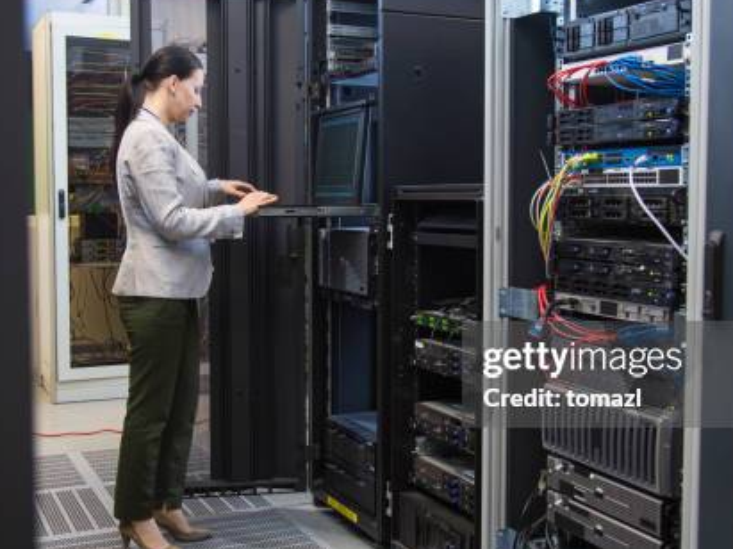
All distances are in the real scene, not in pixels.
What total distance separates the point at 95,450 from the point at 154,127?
71.6 inches

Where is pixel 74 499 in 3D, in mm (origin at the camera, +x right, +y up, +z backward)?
(-1003, -773, -3367)

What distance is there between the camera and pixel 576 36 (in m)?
2.11

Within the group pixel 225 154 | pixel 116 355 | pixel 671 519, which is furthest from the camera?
pixel 116 355

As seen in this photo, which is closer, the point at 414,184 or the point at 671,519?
the point at 671,519

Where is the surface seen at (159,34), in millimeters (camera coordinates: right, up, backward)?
(-705, 818, -3313)

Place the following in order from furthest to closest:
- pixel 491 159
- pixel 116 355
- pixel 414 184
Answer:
pixel 116 355
pixel 414 184
pixel 491 159

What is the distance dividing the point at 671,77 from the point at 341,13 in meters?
1.58

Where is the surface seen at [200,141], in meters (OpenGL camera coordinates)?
(-0.57, 0.46, -3.36)

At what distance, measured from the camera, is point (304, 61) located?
331 centimetres

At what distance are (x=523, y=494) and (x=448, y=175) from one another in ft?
3.15

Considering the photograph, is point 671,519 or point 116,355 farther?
point 116,355

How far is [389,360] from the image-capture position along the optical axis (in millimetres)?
2791

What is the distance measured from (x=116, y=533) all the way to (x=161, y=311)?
80 cm

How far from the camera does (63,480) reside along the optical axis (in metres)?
3.59

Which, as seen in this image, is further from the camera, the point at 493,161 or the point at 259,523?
the point at 259,523

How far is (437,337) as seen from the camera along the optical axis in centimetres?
268

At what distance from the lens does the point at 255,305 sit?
336cm

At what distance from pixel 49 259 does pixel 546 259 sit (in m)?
3.34

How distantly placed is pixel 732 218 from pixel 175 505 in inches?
78.0

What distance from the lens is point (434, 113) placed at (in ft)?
9.20

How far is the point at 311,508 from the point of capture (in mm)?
3297

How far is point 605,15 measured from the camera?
79.6 inches
